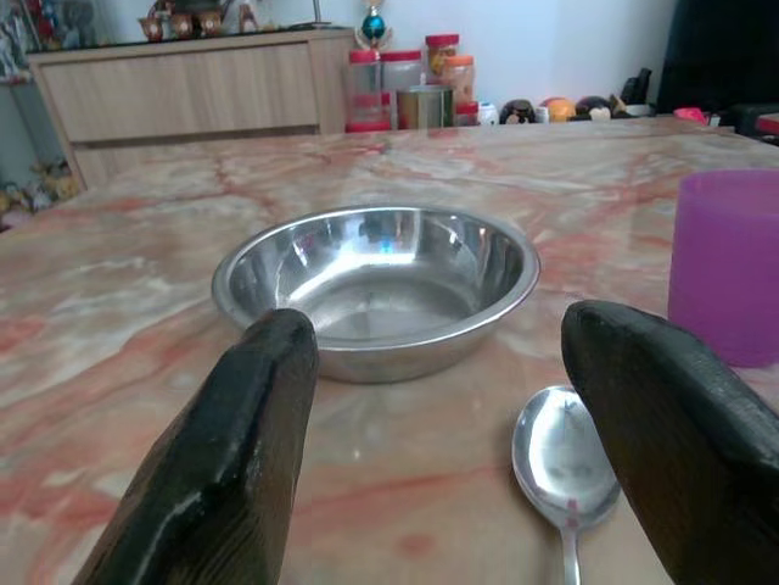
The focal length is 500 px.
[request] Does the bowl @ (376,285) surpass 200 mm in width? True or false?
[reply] False.
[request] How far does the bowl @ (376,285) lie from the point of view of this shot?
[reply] 31.3 cm.
